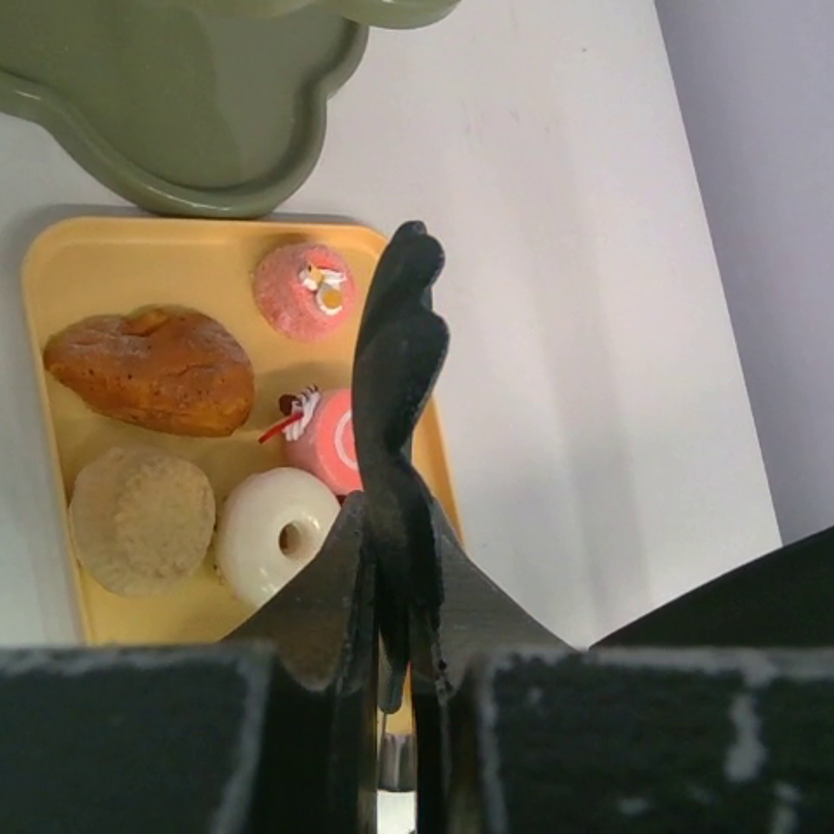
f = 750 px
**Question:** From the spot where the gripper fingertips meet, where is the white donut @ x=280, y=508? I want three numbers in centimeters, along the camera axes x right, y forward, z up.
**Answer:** (-5.8, 20.9, -2.5)

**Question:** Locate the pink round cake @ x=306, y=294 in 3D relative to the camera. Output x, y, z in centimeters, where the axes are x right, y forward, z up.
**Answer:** (-5.2, 39.3, 6.6)

